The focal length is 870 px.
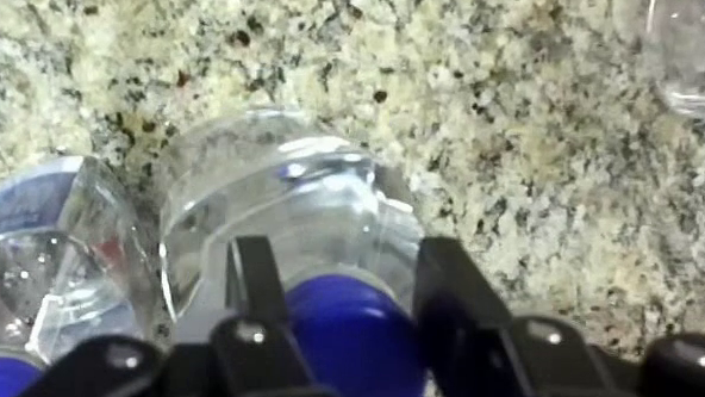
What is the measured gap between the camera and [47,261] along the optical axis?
0.22 m

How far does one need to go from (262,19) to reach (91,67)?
0.226ft

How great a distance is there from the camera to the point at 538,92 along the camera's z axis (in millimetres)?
371

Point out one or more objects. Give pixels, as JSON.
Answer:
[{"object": "clear bottle", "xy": [249, 178]}]

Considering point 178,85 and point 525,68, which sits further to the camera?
point 525,68

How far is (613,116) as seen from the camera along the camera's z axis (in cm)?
38.1

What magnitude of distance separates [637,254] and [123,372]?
32.1 cm

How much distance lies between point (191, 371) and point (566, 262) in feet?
0.95

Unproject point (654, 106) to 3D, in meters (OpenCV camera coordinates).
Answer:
(0.120, -0.037, 0.384)

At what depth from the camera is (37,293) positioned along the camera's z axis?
0.702 ft

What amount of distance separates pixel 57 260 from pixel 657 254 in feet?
0.89

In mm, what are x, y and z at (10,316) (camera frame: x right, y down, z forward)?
(-85, 30, 208)

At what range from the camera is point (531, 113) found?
0.37 m

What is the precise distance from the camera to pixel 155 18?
1.077ft

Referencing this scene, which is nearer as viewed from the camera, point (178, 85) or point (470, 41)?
point (178, 85)

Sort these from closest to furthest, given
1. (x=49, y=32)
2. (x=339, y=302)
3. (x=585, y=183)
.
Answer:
(x=339, y=302)
(x=49, y=32)
(x=585, y=183)

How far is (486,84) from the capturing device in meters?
0.36

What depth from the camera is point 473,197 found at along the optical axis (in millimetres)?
374
